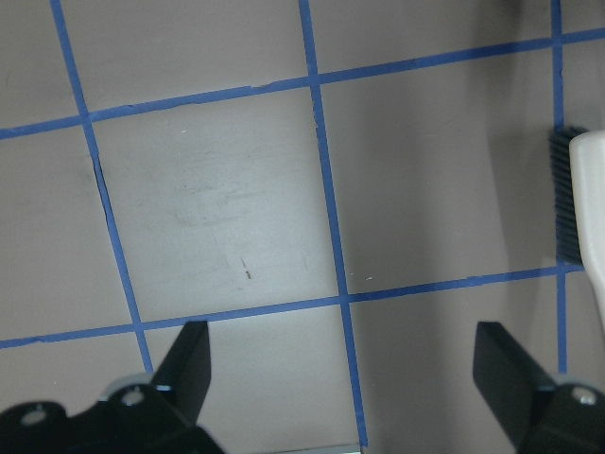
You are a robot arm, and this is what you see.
The approach depth from the fingertips to the white brush at x=586, y=207 is about 270 millimeters.
To point right at the white brush at x=586, y=207, I need to shift 244 millimeters to the right and 1 millimeter up.
